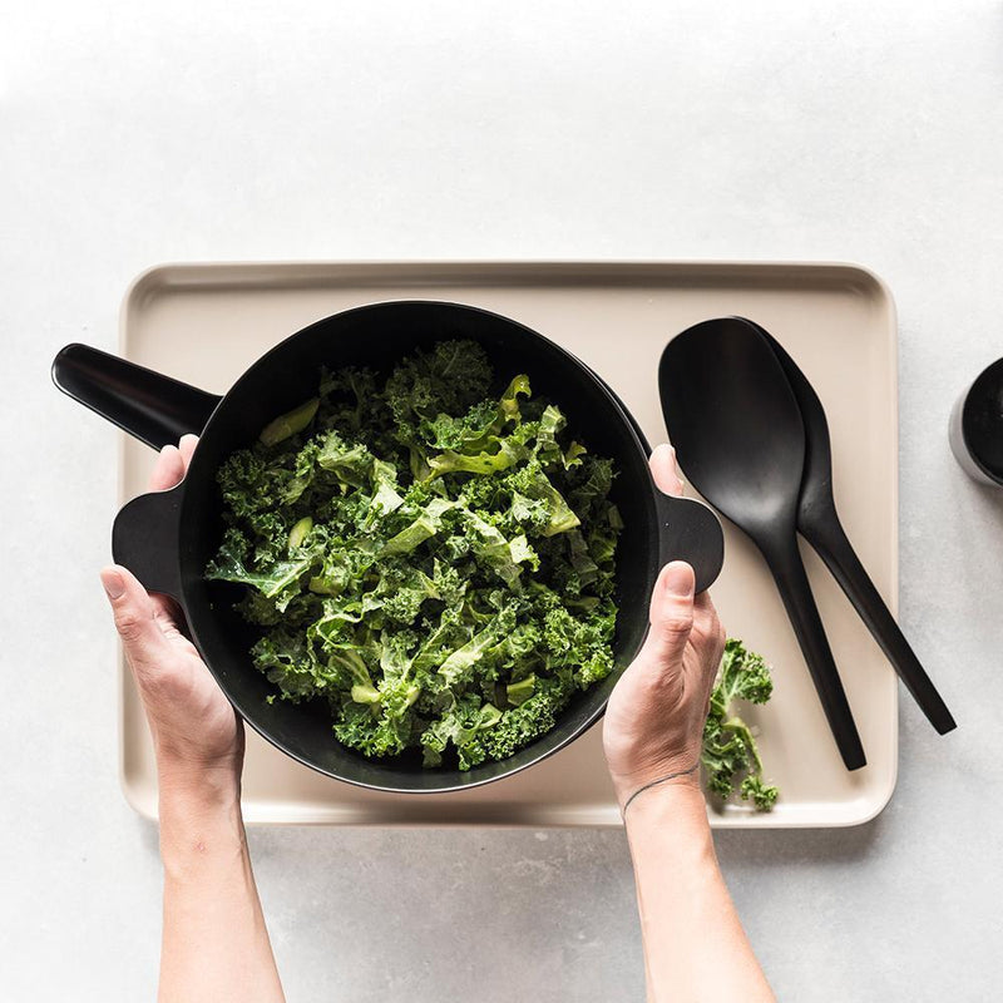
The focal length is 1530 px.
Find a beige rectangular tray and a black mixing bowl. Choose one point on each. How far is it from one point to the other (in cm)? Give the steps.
Beige rectangular tray: pixel (622, 350), depth: about 87.6 cm
Black mixing bowl: pixel (283, 386), depth: about 79.9 cm
Difference in the image plane: about 18.5 cm
Depth difference = 87.6 - 79.9 = 7.7 cm
Distance = sqrt(difference in the image plane^2 + depth difference^2) = sqrt(18.5^2 + 7.7^2) = 20.0 cm
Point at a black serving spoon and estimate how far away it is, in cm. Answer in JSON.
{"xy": [752, 472], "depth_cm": 87.3}
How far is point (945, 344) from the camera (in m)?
0.910
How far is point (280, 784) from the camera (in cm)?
87.5
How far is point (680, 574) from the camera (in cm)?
73.2
